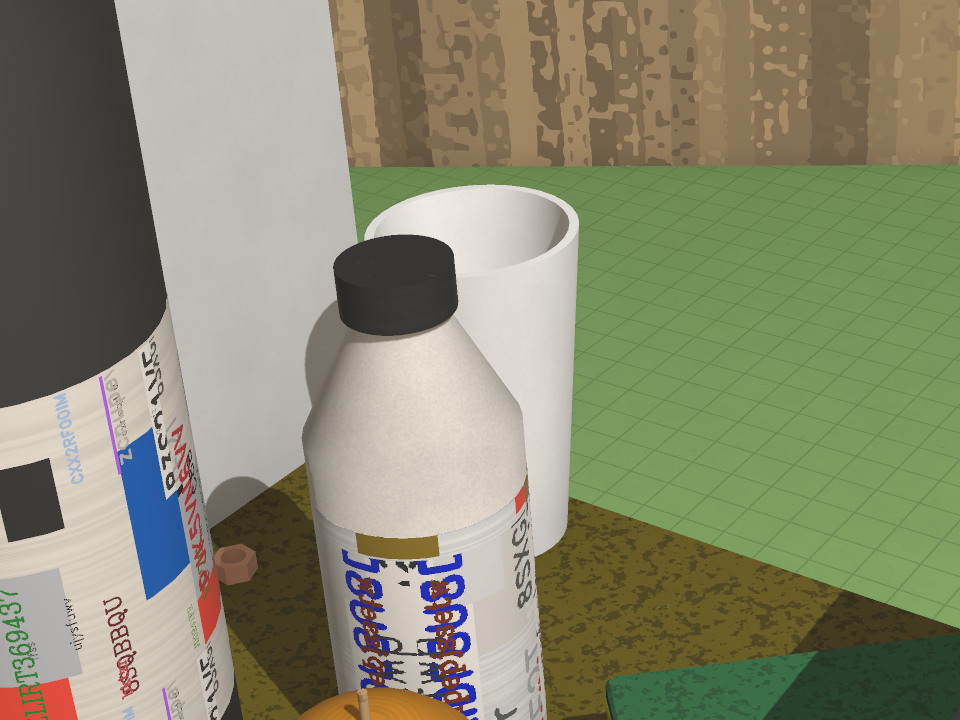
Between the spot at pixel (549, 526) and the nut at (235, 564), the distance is 4.1 inches.
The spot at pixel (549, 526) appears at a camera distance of 24.7 inches.
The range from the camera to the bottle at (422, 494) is 18.6 inches.
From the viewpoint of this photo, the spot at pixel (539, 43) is 116.9 inches away.
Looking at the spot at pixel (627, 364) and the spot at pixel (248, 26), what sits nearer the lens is the spot at pixel (248, 26).
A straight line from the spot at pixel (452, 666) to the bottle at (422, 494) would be 2.1 inches long.
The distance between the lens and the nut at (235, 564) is 24.7 inches.
